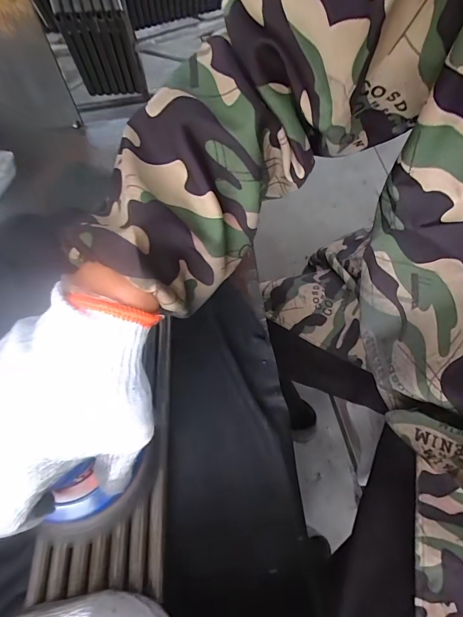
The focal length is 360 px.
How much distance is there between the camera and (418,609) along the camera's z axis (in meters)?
0.298

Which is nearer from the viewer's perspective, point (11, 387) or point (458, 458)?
point (11, 387)

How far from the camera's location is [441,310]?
26.2 centimetres

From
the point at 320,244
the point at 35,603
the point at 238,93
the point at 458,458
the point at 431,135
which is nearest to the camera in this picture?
the point at 431,135

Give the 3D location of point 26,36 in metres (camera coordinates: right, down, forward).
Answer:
(-0.251, -0.335, 0.460)

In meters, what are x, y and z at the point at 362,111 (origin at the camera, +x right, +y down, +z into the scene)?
(0.090, -0.134, 0.241)

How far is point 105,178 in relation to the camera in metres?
0.504

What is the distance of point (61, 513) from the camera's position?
0.251 meters

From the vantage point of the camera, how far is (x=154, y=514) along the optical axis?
274mm

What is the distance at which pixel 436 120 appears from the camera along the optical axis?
0.186 metres

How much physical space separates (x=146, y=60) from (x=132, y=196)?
165.6 cm

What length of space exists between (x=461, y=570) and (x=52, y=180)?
24.44 inches

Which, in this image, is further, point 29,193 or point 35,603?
point 29,193

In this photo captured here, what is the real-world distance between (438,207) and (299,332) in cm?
27.1

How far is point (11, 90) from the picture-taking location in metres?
0.507

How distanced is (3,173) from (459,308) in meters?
0.517

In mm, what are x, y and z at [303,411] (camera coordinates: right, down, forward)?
(167, 237, 799)

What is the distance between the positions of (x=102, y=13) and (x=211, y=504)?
1322mm

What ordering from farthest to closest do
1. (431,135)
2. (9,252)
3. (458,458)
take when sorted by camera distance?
(9,252) → (458,458) → (431,135)

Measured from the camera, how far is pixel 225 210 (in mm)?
245

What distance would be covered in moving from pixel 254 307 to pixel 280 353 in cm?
16.2

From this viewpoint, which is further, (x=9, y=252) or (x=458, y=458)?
(x=9, y=252)

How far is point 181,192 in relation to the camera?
225mm
